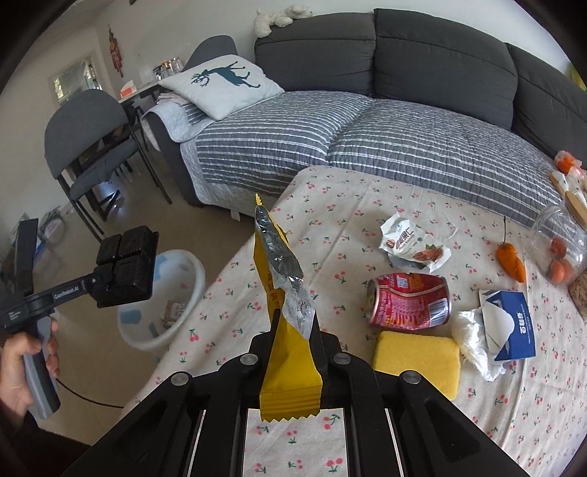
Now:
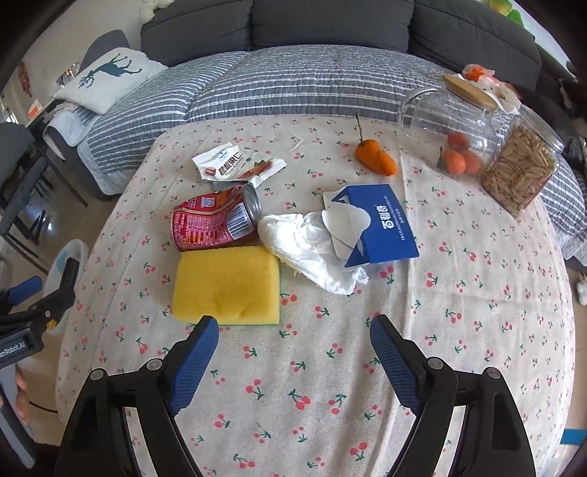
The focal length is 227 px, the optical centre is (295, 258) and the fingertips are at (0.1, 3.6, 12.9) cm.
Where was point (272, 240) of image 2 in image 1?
[467, 338]
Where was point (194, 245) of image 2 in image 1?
[395, 326]
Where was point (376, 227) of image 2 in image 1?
[517, 332]
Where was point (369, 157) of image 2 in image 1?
[509, 262]
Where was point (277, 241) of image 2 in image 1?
[470, 340]
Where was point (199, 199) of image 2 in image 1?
[395, 277]
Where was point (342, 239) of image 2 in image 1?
[494, 337]
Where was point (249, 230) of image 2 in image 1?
[442, 322]
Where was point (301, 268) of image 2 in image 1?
[476, 361]
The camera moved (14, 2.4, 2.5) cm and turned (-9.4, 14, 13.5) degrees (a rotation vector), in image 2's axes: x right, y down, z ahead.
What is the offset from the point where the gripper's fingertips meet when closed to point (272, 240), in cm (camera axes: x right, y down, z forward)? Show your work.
Same point in image 1: (467, 338)
Lens distortion: too large to triangulate
Depth ≈ 16.9 cm
Right of the camera = (x − centre x) × depth ÷ focal length = (272 − 295) × 16.9 ÷ 227 = -1.7 cm
Down from the camera = (y − centre y) × depth ÷ focal length = (240 − 258) × 16.9 ÷ 227 = -1.3 cm
From the fingertips = (right, down, depth) − fingertips = (-1.7, -1.3, 16.9) − (0.1, 3.6, 12.9) = (-1.8, -4.9, 4.0) cm
Between the fingers? no
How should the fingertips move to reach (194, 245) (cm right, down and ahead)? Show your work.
Same point in image 1: (395, 326)
Lens distortion: too large to triangulate
Depth ≈ 18.5 cm
Right of the camera ≈ -8.8 cm
Down from the camera ≈ -1.1 cm
From the fingertips = (right, down, depth) − fingertips = (-8.8, -1.1, 18.5) − (0.1, 3.6, 12.9) = (-8.9, -4.7, 5.6) cm
Between the fingers? no
